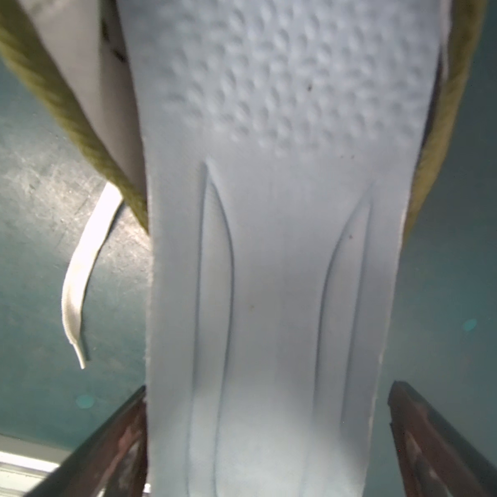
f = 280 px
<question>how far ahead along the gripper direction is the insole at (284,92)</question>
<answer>0.7 cm</answer>
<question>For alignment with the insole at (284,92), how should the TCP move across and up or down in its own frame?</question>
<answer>right by 0.4 cm / up by 8.8 cm</answer>
